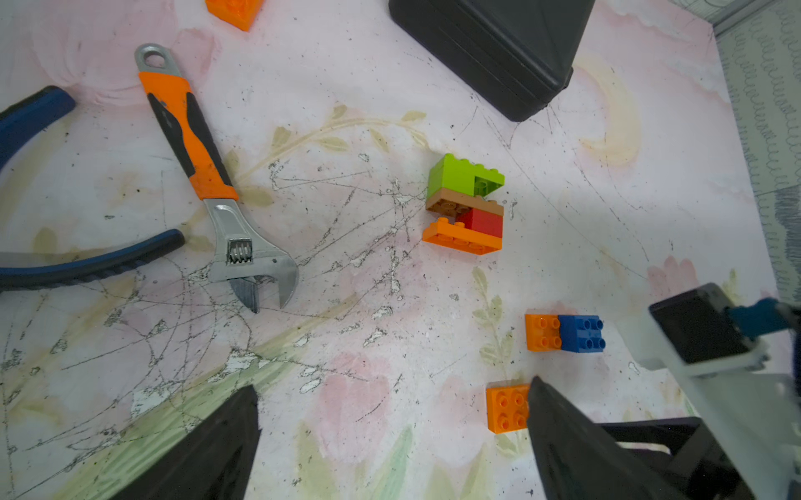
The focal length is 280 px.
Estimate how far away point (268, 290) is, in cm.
20.8
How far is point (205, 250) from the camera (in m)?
0.200
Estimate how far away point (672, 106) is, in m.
0.440
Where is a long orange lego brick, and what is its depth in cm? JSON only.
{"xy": [449, 235], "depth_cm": 23.1}
